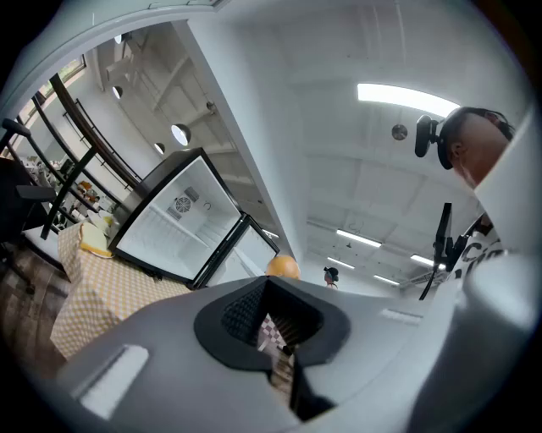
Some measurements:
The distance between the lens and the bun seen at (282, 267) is 0.2 m.
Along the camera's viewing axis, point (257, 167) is 1.8 m out.
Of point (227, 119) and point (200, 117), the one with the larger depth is point (200, 117).
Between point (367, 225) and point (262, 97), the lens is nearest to point (262, 97).
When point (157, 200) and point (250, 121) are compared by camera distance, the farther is point (250, 121).
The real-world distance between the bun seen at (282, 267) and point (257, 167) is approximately 1.8 m.
